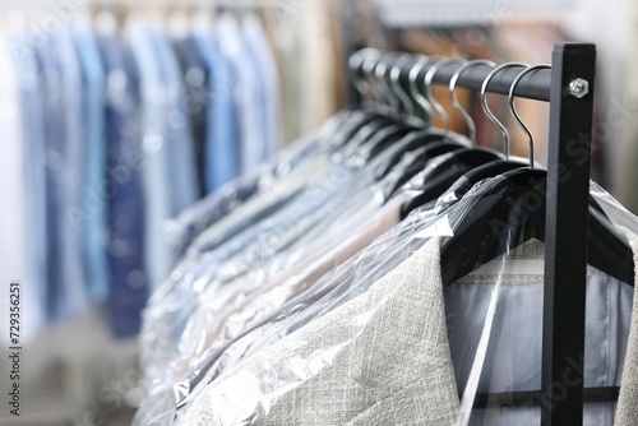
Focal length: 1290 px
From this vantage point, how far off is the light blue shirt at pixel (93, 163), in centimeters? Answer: 311.9 cm.
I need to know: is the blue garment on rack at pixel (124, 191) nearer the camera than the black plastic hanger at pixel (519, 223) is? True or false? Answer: False.
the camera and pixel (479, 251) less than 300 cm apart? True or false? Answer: True.
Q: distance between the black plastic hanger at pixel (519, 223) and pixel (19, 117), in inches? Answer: 72.7 in.
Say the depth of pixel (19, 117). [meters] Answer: 3.021 m.
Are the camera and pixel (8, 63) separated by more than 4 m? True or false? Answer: False.
